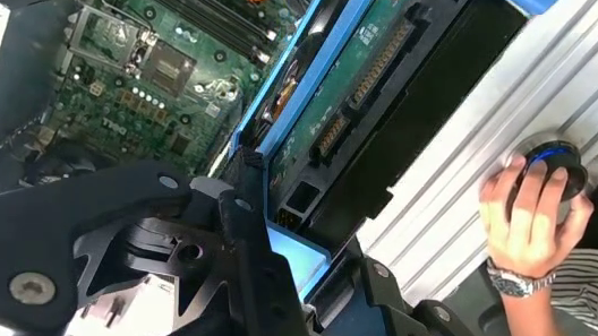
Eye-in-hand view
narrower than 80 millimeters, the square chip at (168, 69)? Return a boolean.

true

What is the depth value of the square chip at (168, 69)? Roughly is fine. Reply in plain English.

Along the camera's viewing axis, the square chip at (168, 69) is 17 inches out.

